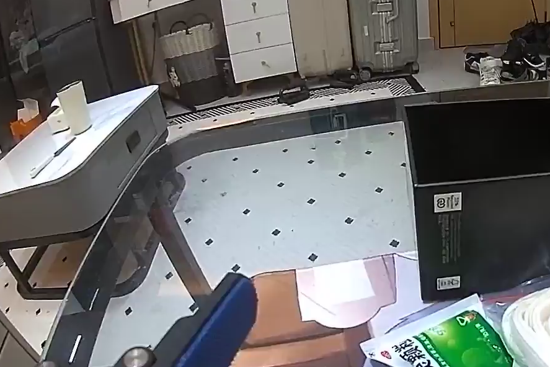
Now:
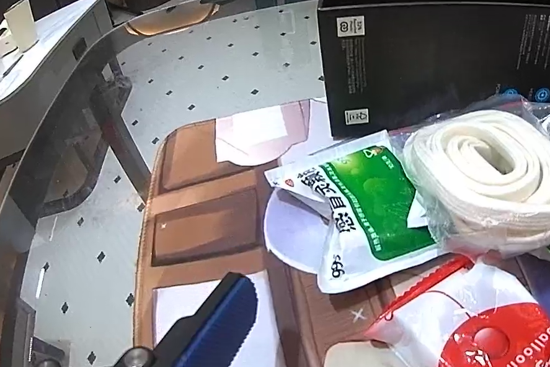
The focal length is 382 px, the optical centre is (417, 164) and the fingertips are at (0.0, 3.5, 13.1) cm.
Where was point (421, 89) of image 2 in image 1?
[512, 255]
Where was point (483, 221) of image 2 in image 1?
out of view
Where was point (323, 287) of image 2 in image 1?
out of view
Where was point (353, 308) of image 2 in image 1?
out of view
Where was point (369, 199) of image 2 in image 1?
out of view
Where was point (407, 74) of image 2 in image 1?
[499, 242]
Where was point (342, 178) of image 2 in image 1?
[440, 352]
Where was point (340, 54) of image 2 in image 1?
[435, 227]
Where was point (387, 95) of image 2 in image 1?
[478, 261]
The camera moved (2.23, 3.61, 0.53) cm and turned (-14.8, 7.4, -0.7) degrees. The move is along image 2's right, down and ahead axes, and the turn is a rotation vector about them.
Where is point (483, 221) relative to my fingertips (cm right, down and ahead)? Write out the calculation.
Same point in image 1: out of view, so can't triangulate
Estimated depth ≈ 12.4 cm
Right of the camera = (x − centre x) × depth ÷ focal length = (483 − 417) × 12.4 ÷ 382 = 2.1 cm
Down from the camera = (y − centre y) × depth ÷ focal length = (221 − 164) × 12.4 ÷ 382 = 1.9 cm
Offset = (right, down, depth) − fingertips = (2.1, 1.9, 12.4) − (0.0, 3.5, 13.1) = (2.1, -1.6, -0.7) cm
Is that point where the fingertips would close? maybe
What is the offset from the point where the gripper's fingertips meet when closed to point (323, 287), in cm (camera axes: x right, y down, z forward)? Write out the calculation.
Same point in image 1: out of view, so can't triangulate
Estimated depth ≈ 13.4 cm
Right of the camera ≈ -3.5 cm
Down from the camera ≈ 4.6 cm
Offset = (right, down, depth) − fingertips = (-3.5, 4.6, 13.4) − (0.0, 3.5, 13.1) = (-3.5, 1.1, 0.3) cm
Is that point where the fingertips would close? maybe
